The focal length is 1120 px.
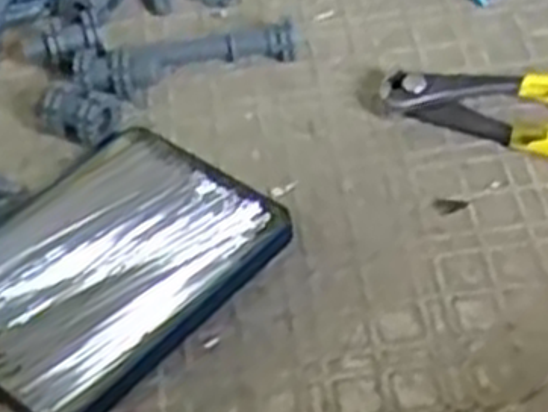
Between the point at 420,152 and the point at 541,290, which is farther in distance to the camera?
the point at 420,152

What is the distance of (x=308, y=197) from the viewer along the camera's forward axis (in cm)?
47.2

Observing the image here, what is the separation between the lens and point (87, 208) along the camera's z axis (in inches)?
18.62

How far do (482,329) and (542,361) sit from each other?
0.084ft

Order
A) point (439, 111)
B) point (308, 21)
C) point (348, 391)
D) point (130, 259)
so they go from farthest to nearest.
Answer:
point (308, 21) → point (439, 111) → point (130, 259) → point (348, 391)

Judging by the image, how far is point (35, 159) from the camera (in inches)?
19.63

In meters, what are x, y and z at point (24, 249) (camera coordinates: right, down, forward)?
(-0.101, 0.017, 0.460)

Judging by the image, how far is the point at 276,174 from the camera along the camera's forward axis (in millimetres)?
485

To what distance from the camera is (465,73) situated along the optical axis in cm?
52.2

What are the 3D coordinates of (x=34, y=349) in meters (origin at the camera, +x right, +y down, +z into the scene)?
(-0.090, 0.054, 0.425)

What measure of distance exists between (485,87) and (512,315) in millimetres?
122

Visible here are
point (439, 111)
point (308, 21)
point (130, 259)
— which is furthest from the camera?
point (308, 21)

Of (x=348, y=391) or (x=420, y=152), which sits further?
(x=420, y=152)

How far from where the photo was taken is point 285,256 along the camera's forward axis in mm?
452

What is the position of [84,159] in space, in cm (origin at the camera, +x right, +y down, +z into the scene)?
(-8.3, -2.0, 49.1)

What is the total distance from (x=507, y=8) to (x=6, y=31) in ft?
0.812

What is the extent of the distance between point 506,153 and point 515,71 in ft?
0.181

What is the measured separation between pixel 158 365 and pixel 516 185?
0.547 ft

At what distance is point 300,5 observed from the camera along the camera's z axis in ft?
1.853

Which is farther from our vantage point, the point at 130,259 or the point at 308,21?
the point at 308,21

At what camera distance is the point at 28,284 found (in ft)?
1.472

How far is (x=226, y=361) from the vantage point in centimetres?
41.9

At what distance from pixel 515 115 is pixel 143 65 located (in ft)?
0.552
